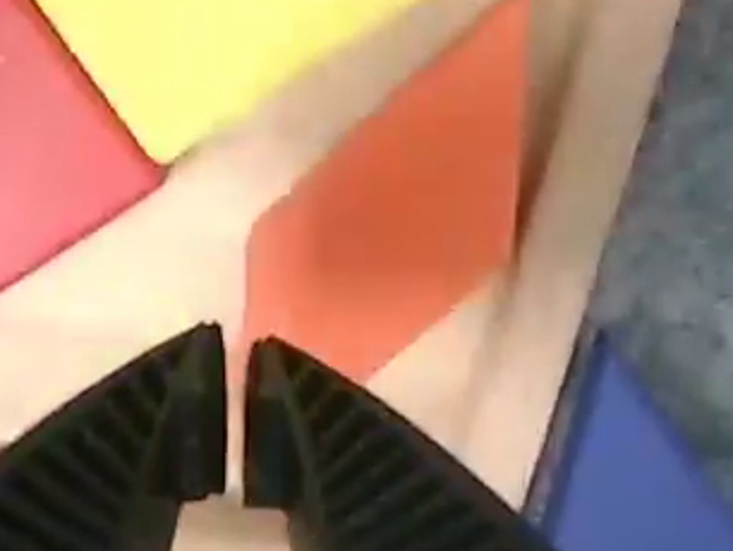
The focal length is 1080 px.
What distance separates the orange parallelogram @ x=398, y=197 from the camera (centimetres)?
=> 14.4
distance from camera to the dark blue triangle @ x=662, y=540 (centimetres)?
=> 16.2
So how far is the orange parallelogram @ x=398, y=197 from the dark blue triangle @ x=662, y=540 (centimetres)?
=> 6.3
Point x=214, y=245 is how far from the camera (centimetres)?
=> 15.0
Answer this for the image: point x=350, y=247 closer to the camera than point x=456, y=537?
=> No
